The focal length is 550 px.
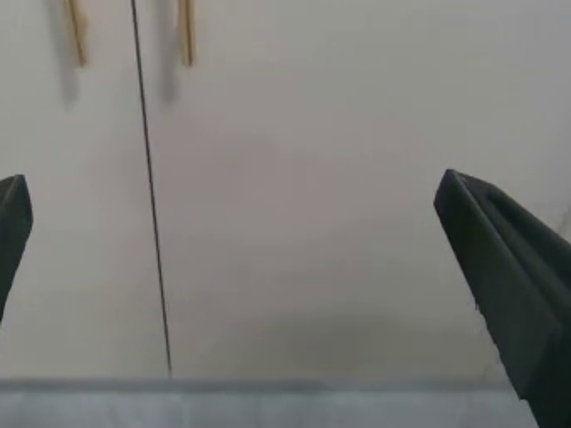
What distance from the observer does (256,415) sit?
83.0 centimetres

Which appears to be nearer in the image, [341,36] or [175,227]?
[341,36]

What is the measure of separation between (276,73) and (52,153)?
0.212 m

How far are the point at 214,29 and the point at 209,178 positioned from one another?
14.6cm

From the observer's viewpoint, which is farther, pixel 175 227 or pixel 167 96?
pixel 175 227

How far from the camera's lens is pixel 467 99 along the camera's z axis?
49.7 cm

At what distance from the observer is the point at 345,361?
741 millimetres

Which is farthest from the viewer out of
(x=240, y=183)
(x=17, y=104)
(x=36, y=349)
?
(x=36, y=349)

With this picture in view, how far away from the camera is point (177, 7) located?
40.4 cm

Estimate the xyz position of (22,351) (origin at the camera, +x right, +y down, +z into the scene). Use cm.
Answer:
(-33.5, 17.6, 65.1)

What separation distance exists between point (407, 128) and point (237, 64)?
16.5cm

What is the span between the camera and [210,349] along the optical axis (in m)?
0.697

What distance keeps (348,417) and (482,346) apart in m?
0.229

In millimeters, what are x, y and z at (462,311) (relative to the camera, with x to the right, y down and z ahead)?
(208, 117, 694)

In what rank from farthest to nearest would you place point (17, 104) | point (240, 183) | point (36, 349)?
point (36, 349) → point (240, 183) → point (17, 104)

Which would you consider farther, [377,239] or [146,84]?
[377,239]

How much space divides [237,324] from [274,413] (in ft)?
0.793

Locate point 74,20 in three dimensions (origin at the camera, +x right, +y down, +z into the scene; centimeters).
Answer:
(-15.4, -14.2, 37.9)

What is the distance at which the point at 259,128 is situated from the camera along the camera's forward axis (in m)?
0.486

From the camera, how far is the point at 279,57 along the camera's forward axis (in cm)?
44.4

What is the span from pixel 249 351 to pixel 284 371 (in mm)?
66

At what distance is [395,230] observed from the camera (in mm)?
590

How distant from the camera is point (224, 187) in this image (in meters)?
0.523
